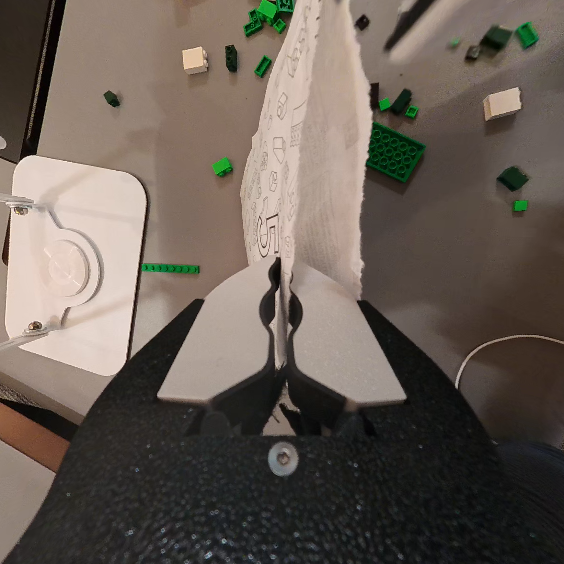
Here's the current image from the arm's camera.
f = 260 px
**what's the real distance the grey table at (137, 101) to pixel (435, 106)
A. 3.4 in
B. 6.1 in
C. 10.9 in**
C

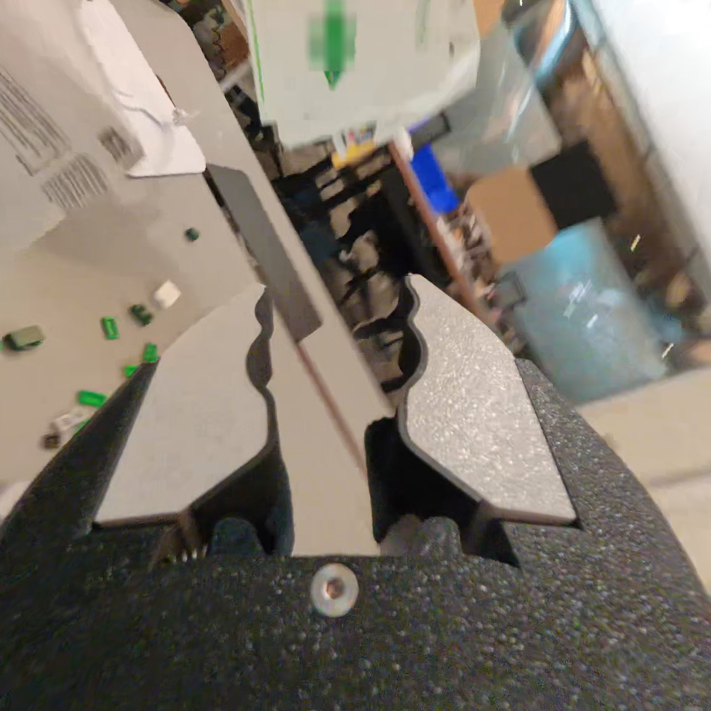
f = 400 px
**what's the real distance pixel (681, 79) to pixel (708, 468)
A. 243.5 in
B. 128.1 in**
B

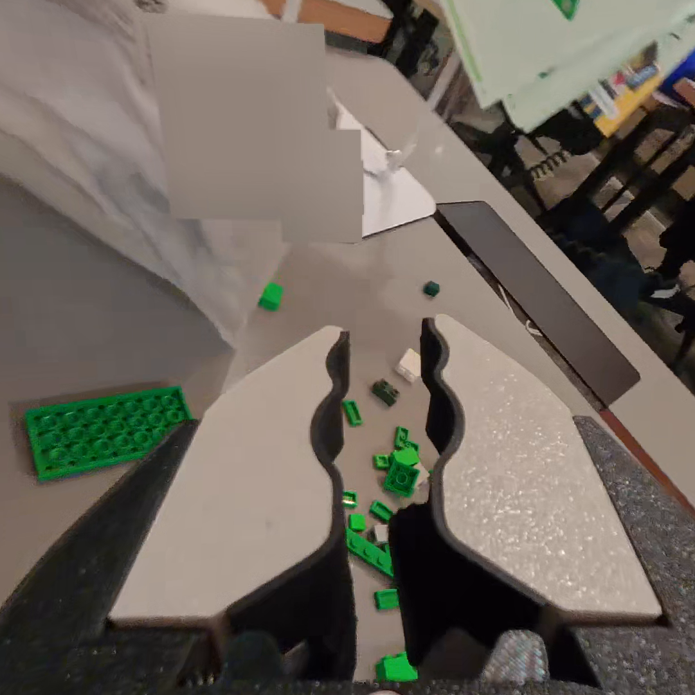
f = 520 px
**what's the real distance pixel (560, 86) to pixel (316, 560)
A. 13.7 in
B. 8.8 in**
A

